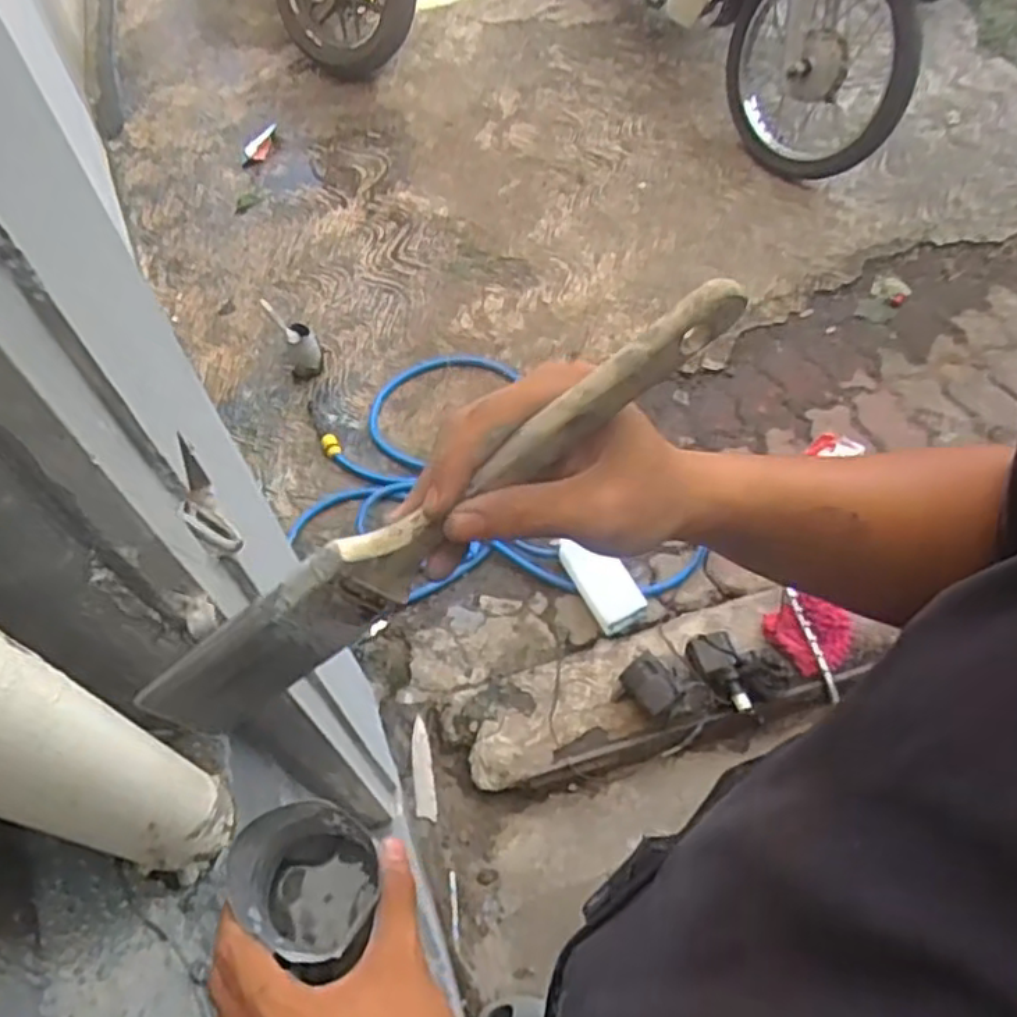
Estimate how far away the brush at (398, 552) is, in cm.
32.0
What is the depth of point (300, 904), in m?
0.39
